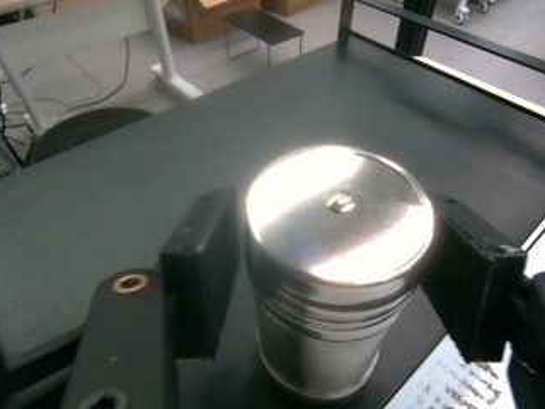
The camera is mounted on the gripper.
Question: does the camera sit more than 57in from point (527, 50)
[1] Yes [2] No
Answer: [1]

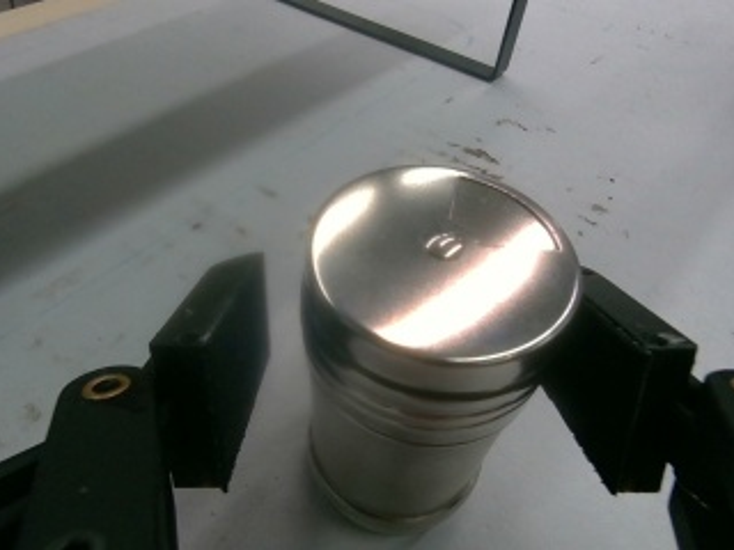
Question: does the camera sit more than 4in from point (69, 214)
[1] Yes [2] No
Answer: [1]

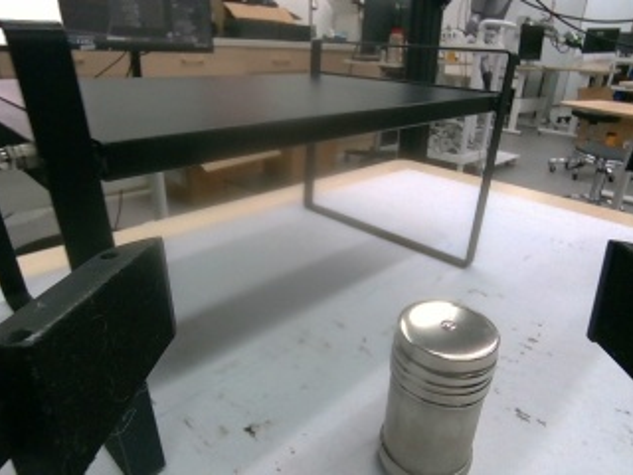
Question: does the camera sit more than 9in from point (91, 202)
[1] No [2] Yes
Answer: [1]

